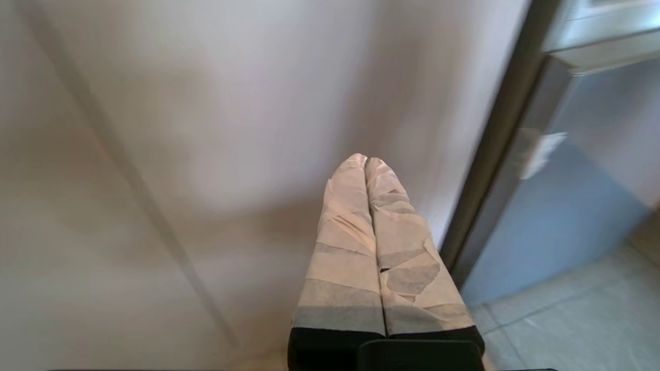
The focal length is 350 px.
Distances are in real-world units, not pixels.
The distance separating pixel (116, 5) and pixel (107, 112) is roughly 110 mm.
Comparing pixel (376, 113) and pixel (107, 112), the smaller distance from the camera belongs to pixel (107, 112).
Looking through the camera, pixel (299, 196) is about 562 mm away.
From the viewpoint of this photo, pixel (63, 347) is 634 mm away.
